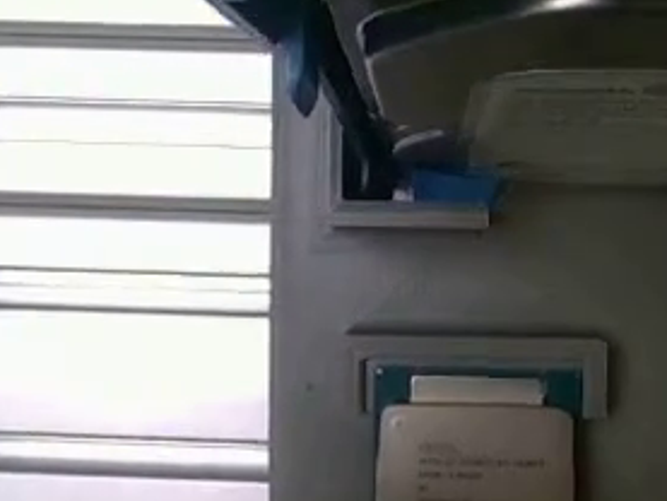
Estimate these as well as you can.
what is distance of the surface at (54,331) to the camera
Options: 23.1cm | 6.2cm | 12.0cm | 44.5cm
23.1cm
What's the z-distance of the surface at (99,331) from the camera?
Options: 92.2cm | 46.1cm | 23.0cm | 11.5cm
23.0cm
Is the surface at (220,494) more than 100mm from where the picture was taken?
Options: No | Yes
Yes
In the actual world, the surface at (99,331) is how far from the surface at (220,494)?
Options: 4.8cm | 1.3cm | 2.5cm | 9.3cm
4.8cm
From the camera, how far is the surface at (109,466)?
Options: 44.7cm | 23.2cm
23.2cm
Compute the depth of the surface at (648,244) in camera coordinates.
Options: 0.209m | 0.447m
0.209m
